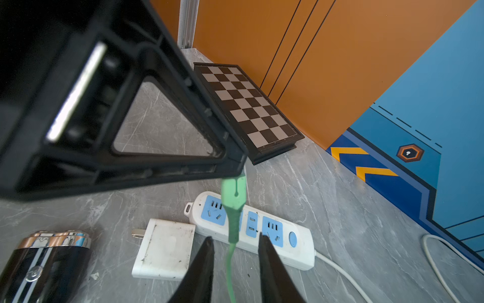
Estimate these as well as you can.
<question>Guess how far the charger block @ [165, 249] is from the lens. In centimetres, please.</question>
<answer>19.1 cm</answer>
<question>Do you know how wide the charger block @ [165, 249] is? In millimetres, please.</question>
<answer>55 mm</answer>
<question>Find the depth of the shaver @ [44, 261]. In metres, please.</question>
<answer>0.152 m</answer>
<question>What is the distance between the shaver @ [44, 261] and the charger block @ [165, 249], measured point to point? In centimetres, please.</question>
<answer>10.1 cm</answer>
